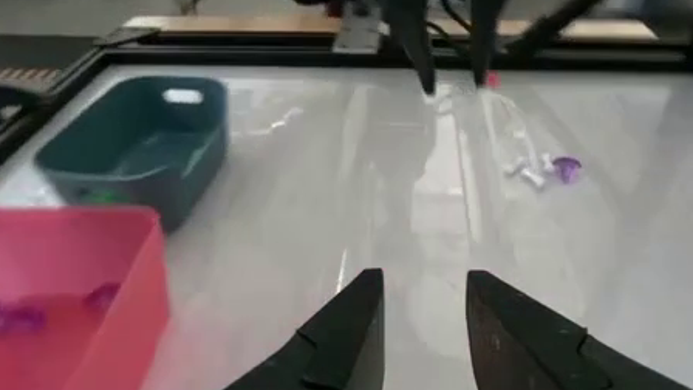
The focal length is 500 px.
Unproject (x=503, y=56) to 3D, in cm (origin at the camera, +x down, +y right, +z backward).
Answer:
(-16.3, 18.5, -58.0)

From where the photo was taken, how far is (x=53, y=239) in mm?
314

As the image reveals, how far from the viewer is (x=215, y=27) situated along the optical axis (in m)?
0.689

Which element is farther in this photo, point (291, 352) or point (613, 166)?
point (613, 166)

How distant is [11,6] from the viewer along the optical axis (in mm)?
3399

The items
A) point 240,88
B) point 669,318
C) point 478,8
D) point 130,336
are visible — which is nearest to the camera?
point 478,8

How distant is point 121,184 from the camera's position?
34.0 centimetres

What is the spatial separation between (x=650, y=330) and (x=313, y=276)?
0.711 ft

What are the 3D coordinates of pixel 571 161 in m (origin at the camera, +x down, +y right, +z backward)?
(-0.029, 0.199, -0.429)

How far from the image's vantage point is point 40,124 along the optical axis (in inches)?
20.15

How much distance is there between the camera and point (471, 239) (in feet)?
1.191

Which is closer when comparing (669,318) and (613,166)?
(669,318)

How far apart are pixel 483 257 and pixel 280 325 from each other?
147 mm

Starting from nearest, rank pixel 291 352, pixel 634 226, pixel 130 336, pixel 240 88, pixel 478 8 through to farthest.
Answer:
pixel 291 352
pixel 478 8
pixel 130 336
pixel 634 226
pixel 240 88

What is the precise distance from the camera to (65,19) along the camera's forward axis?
3209 mm

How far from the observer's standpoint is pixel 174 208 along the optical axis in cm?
37.3

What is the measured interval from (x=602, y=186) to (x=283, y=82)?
352mm

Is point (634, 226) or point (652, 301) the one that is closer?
point (652, 301)

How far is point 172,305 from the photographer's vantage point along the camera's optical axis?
1.078ft

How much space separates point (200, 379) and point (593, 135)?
403 mm

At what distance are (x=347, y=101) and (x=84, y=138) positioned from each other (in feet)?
0.819

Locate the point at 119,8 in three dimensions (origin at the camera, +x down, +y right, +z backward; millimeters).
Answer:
(-1200, -1452, -3343)

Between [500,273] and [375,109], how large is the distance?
245 mm
